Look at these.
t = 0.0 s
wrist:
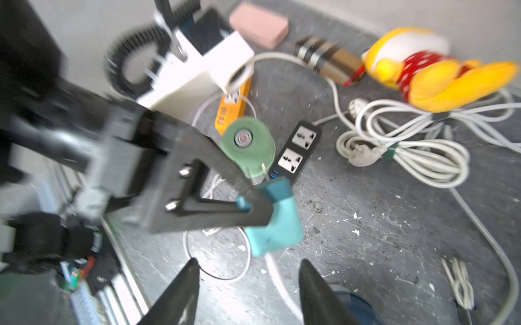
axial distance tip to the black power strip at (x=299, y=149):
25.1 centimetres.
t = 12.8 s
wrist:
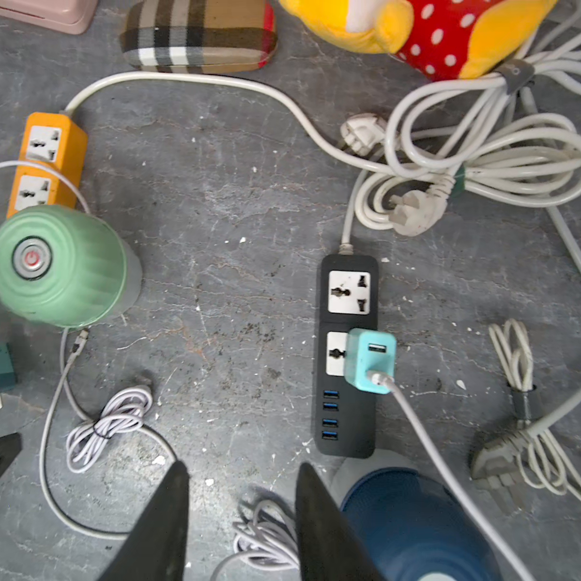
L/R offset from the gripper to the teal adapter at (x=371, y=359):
Right: 8.7 centimetres.
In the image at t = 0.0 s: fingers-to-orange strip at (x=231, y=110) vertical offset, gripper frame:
Up: 0.6 centimetres.
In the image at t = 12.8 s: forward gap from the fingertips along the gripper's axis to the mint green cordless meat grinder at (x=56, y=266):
14.1 centimetres.
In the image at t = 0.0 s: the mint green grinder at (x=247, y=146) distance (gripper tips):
19.0 centimetres.
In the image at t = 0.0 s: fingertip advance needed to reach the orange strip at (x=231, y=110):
34.2 centimetres.
